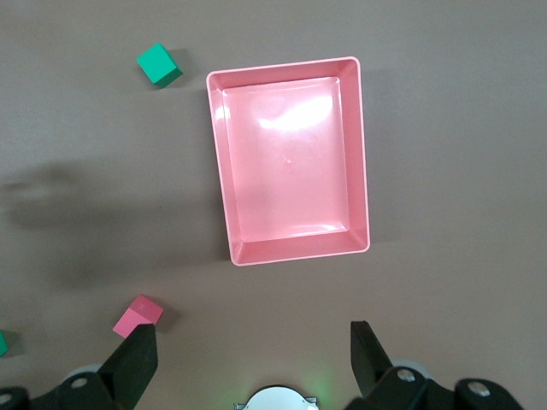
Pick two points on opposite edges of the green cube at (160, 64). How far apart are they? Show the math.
Actual size ~ 5.1 cm
Opposite edges: (147, 74), (171, 57)
Apparent size = sqrt((171 - 147)**2 + (74 - 57)**2) = 29 px
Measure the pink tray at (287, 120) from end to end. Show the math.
Actual size ~ 32.5 cm
Opposite edges: (282, 65), (302, 258)
Apparent size = sqrt((302 - 282)**2 + (258 - 65)**2) = 194 px
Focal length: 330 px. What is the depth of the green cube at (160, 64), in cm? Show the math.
Depth = focal length * actual size / apparent size = 330 * 5.1 / 29 = 58.0 cm
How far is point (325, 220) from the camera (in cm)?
66.2
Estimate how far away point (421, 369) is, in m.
0.740
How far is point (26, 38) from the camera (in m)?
0.579
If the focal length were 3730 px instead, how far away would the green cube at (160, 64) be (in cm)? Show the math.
Depth = focal length * actual size / apparent size = 3730 * 5.1 / 29 = 656.0 cm
